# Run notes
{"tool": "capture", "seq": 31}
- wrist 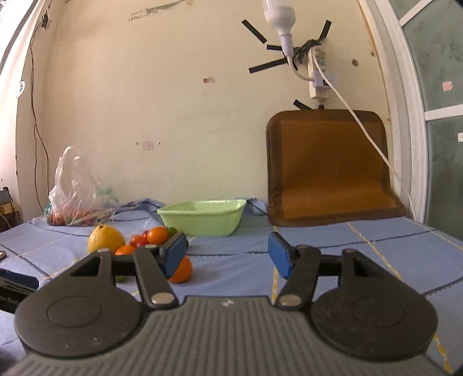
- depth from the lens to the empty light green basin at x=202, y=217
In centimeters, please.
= 39.8
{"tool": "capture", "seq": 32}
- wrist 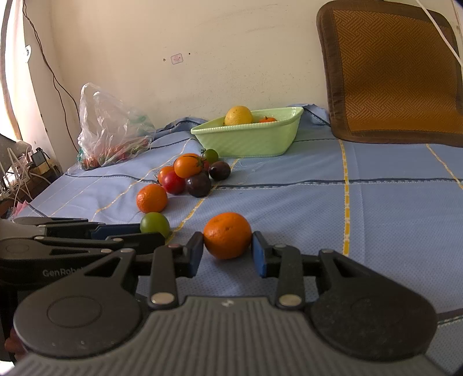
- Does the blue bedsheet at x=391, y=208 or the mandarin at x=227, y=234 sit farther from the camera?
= blue bedsheet
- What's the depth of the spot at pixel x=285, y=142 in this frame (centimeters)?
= 30.2
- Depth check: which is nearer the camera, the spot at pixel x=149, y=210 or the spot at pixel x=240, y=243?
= spot at pixel x=240, y=243
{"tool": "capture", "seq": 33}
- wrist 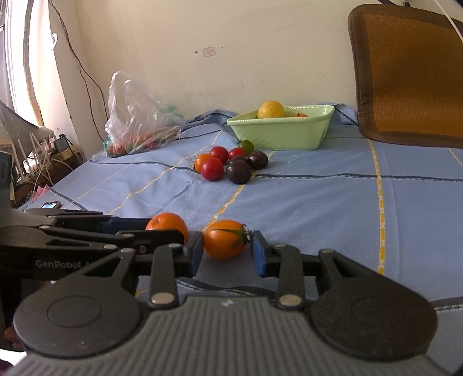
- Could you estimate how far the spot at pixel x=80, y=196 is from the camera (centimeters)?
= 36.7
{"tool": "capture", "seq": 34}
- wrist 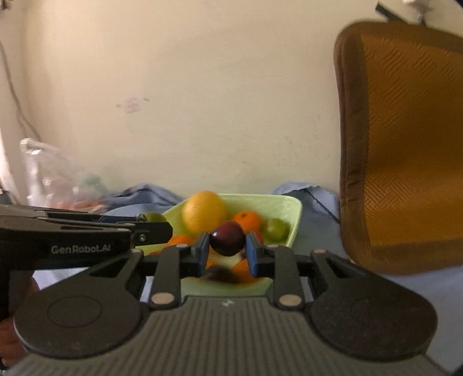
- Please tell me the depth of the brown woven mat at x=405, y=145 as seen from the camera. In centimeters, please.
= 21.4
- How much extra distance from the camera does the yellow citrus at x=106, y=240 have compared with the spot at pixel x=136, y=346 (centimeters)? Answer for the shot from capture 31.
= 25.1
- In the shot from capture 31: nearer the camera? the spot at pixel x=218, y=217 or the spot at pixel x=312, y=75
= spot at pixel x=218, y=217
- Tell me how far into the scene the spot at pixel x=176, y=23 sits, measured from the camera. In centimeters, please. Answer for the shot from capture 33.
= 46.5
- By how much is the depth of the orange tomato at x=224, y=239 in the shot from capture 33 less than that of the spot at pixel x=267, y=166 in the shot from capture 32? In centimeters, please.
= 15.1
